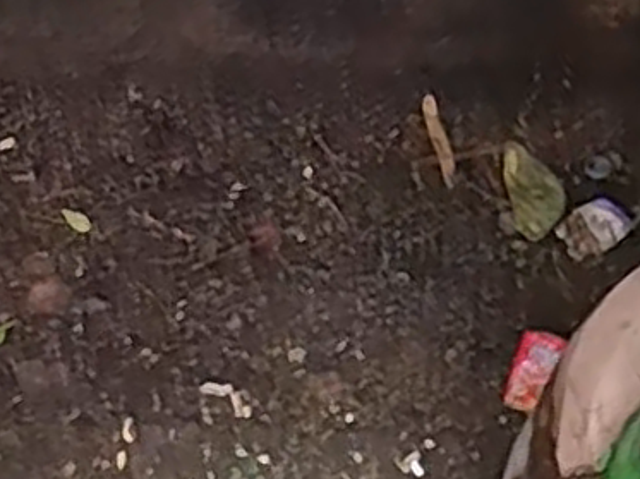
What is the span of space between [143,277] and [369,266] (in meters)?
0.299

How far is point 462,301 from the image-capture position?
147.2 cm

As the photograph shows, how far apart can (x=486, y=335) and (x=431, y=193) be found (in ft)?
0.710

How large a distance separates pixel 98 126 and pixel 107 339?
0.300 m

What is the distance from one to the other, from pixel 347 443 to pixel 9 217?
1.734 feet

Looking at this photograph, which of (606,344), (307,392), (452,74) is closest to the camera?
(606,344)

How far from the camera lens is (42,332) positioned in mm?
1382

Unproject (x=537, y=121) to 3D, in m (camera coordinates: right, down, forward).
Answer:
(0.302, -0.167, 1.607)

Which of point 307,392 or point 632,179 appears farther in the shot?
point 632,179

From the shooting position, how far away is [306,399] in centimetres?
139.5

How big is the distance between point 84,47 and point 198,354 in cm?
43.5

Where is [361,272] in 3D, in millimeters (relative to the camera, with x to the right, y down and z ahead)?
(52, 42, 1474)

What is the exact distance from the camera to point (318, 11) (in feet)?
4.746

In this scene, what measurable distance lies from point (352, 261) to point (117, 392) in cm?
35.6

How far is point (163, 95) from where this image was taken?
5.043 feet

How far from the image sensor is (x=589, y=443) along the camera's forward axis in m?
0.603

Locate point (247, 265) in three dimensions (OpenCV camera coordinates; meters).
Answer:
(-0.096, 0.034, 1.459)

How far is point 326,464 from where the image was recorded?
1362 millimetres

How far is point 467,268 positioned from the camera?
1495 mm

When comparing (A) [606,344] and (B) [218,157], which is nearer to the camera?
(A) [606,344]

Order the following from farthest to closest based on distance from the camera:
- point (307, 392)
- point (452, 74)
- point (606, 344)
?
point (452, 74), point (307, 392), point (606, 344)

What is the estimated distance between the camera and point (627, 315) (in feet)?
2.053

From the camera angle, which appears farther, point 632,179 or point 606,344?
point 632,179
